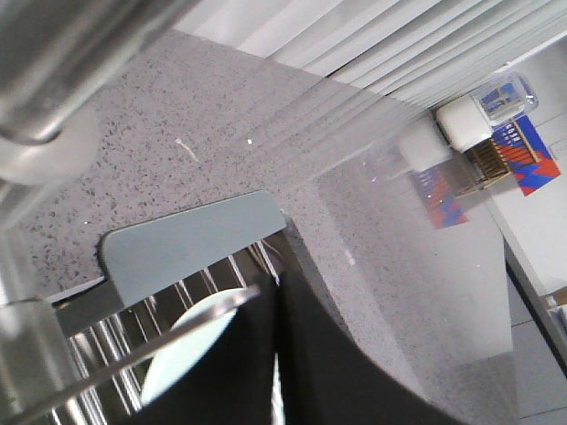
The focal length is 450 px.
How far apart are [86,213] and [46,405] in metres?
0.13

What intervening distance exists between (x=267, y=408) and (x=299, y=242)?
334mm

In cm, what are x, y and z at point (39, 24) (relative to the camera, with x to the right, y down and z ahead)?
(-4.4, -3.4, 8.0)

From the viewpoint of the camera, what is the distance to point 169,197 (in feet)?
0.89

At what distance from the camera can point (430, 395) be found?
48.1 centimetres

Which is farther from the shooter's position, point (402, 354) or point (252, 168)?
point (402, 354)

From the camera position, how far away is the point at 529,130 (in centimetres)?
216.2

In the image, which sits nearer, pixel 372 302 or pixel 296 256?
pixel 296 256

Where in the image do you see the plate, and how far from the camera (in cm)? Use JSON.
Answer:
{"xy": [187, 352], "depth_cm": 29.8}

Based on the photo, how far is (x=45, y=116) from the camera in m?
0.09

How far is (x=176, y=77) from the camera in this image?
13.30 inches

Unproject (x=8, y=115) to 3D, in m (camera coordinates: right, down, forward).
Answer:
(-0.056, -0.020, 0.091)

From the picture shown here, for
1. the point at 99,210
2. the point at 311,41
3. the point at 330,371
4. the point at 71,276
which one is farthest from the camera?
the point at 311,41

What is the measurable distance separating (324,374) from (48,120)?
7.6 centimetres

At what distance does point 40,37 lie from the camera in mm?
81

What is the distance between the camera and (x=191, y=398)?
6.4 centimetres

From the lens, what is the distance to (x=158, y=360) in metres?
0.27

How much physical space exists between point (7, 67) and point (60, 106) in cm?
1.2
